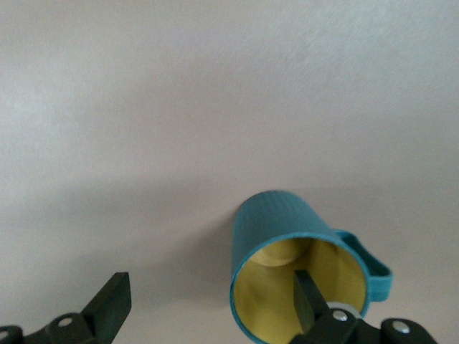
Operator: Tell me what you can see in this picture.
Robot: A teal mug with a yellow inside lies on its side on a plain pale surface, with one of my two black gripper fingers in front of its opening.
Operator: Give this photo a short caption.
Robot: Teal mug with yellow interior near gripper
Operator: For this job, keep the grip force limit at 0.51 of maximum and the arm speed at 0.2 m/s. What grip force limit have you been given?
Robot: 0.51 of maximum
Operator: Sideways, where's the teal cup at pixel (287,229) compared to the fingertips? Round it.
Robot: Right by 0.04 m.
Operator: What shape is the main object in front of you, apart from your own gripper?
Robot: It is roughly cylindrical, with a handle on one side.
